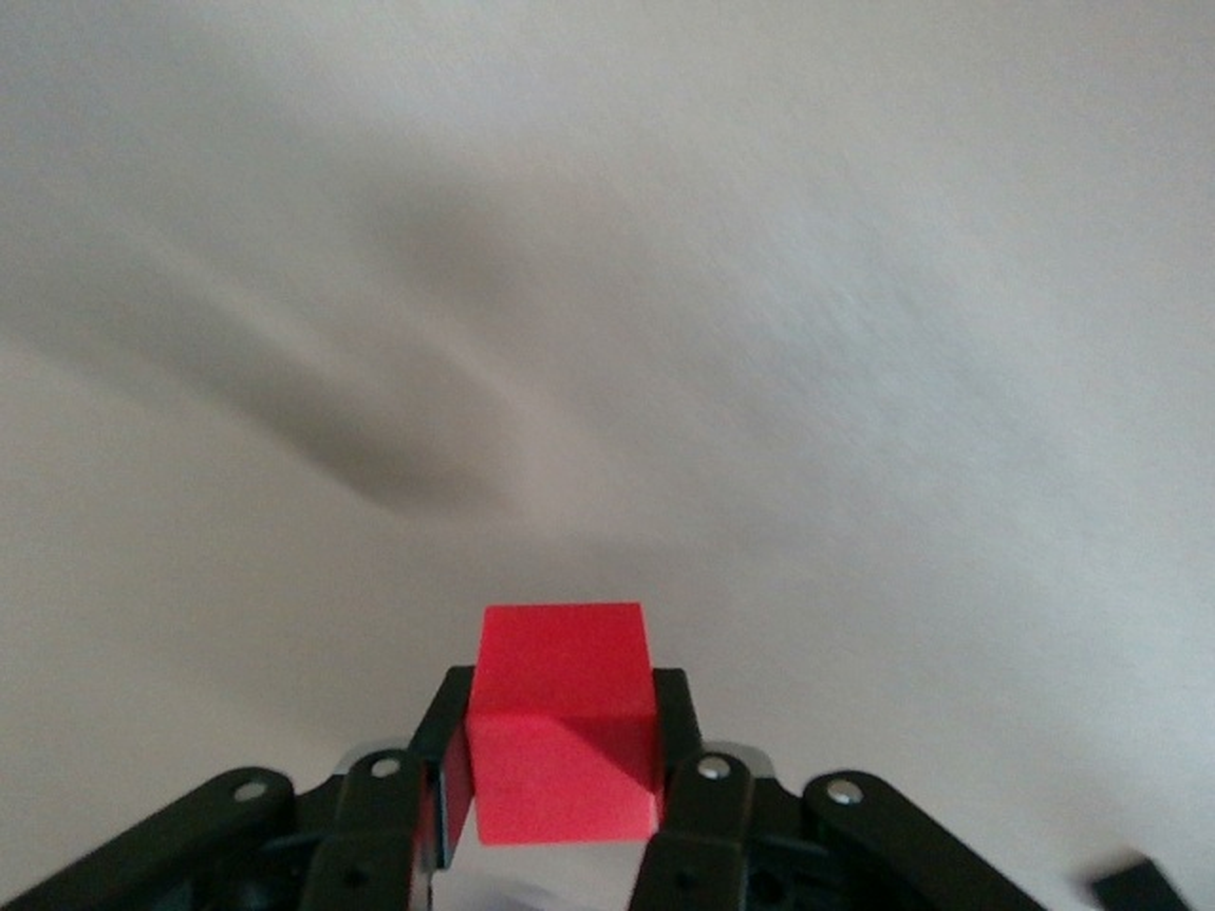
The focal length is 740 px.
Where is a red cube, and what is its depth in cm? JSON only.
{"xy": [566, 720], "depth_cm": 13.7}
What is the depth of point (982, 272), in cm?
19.8
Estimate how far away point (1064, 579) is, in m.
0.26
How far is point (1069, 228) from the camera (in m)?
0.19
